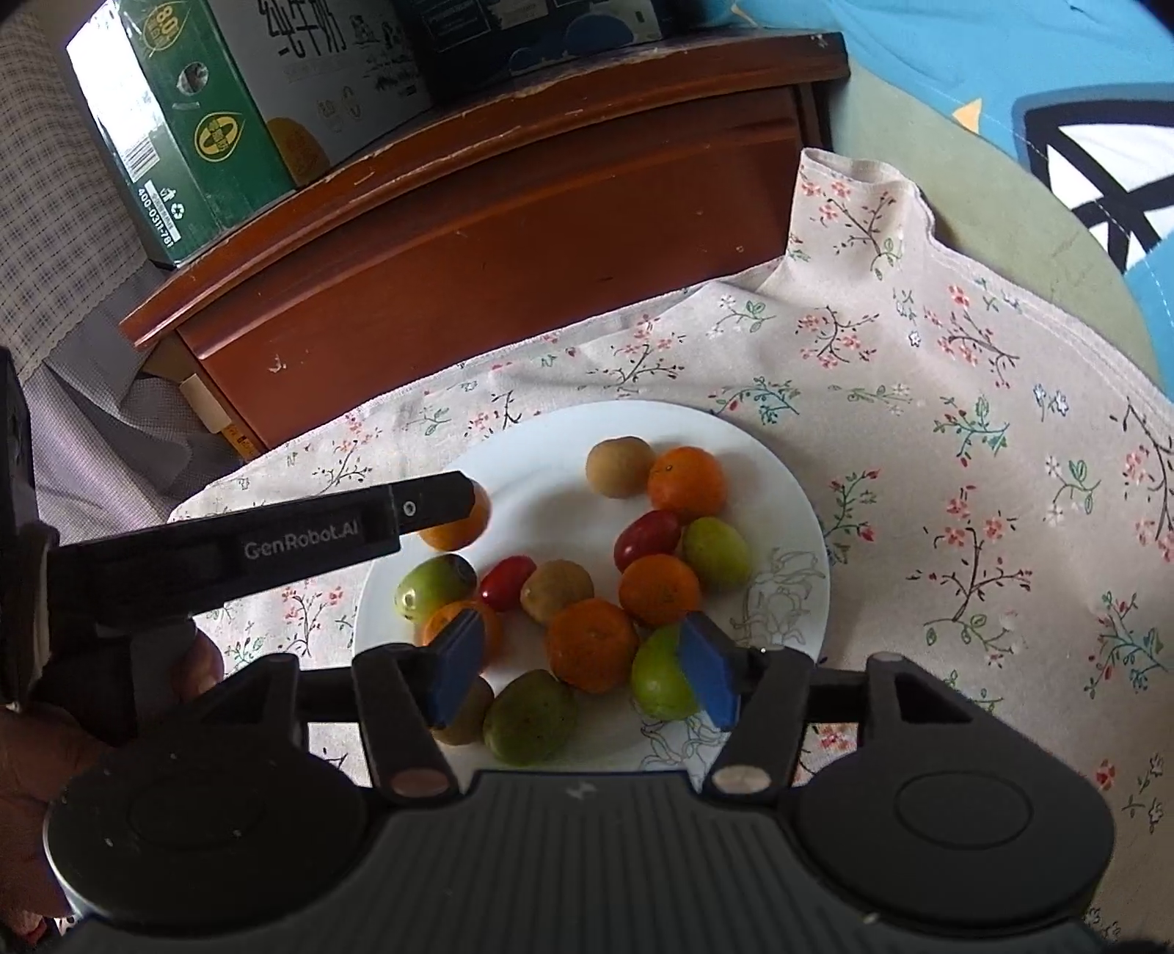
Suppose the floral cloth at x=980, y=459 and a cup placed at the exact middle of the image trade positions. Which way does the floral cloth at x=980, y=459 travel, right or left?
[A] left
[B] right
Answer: A
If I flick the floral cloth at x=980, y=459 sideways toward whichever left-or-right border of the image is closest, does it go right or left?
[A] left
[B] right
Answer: B
